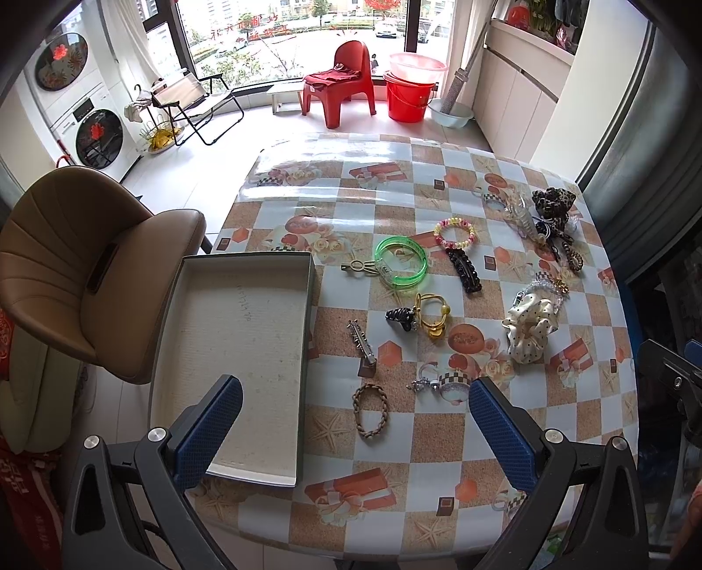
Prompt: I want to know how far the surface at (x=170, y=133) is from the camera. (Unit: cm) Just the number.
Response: 157.1

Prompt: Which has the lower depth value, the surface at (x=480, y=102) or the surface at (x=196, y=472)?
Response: surface at (x=196, y=472)

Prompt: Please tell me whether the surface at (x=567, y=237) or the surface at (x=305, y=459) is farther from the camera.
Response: surface at (x=567, y=237)

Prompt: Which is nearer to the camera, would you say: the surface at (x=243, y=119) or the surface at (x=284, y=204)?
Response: surface at (x=284, y=204)

